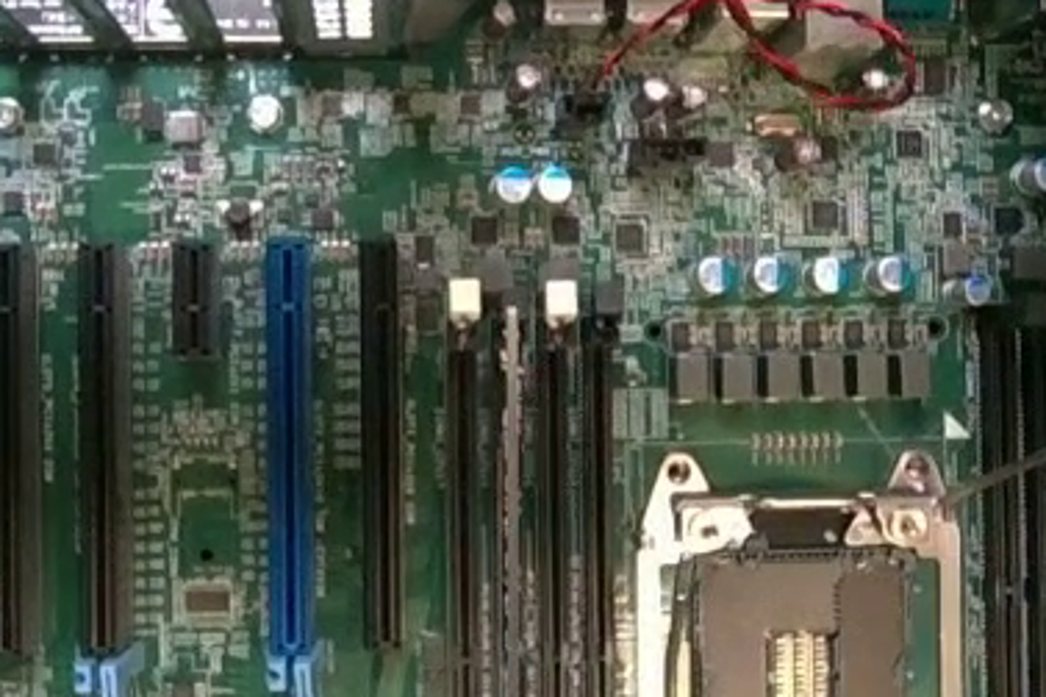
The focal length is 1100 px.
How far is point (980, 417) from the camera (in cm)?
25.4
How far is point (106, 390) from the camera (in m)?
0.24
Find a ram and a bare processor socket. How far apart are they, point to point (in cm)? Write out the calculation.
Ram: at (514, 490), depth ≈ 24.4 cm
Bare processor socket: at (803, 653), depth ≈ 25.0 cm
Difference across the image ≈ 7.7 cm
Depth difference = 25.0 - 24.4 = 0.6 cm
Straight-line distance = √(difference across the image² + depth difference²) = √(7.7² + 0.6²) = 7.7 cm
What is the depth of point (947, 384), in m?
0.25
